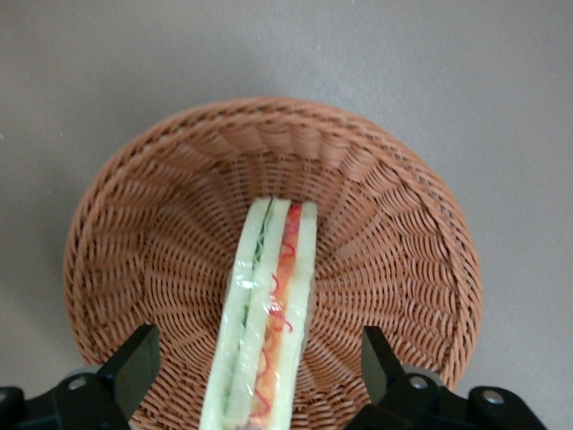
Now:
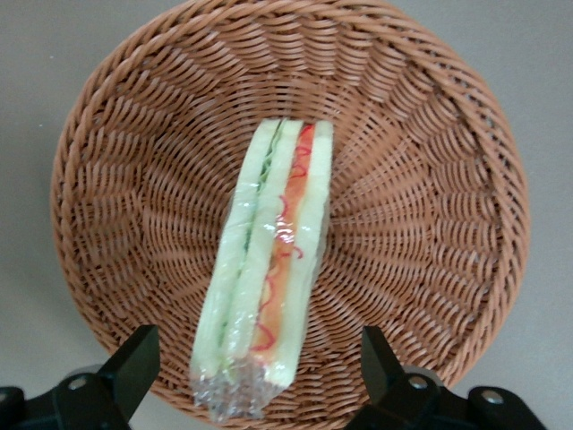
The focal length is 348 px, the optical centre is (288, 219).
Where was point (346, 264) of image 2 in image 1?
[329, 318]
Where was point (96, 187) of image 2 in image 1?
[105, 256]
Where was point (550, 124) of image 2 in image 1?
[500, 198]
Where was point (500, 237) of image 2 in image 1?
[458, 303]
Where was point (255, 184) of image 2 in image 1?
[250, 263]
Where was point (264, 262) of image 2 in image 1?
[260, 337]
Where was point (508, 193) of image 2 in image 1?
[464, 268]
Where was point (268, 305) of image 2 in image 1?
[264, 377]
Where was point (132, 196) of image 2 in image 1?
[136, 258]
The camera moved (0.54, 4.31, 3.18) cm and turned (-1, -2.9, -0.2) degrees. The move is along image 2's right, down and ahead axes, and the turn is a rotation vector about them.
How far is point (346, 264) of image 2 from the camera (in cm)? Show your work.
In image 1: (329, 318)
Lens distortion: small
Without the rotation = (329, 318) rotated by (1, 2.9, 0.2) degrees = (346, 312)
Parallax in y = 312 - 264 = 48 px
Pixels from centre = 312 - 219 = 93 px
Depth = (focal length × move down - pixels from centre × move ahead) / parallax = (348 × 4.31 - 93 × 3.18) / 48 = (1499.88 - 295.74) / 48 = 1204.14 / 48 = 25.1 cm
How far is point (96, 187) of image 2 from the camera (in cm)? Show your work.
In image 1: (105, 256)
Lens distortion: small
Without the rotation = (105, 256) rotated by (1, 2.9, 0.2) degrees = (127, 248)
Parallax in y = 248 - 187 = 61 px
Pixels from centre = 248 - 219 = 29 px
Depth = (focal length × move down - pixels from centre × move ahead) / parallax = (348 × 4.31 - 29 × 3.18) / 61 = (1499.88 - 92.22) / 61 = 1407.66 / 61 = 23.1 cm
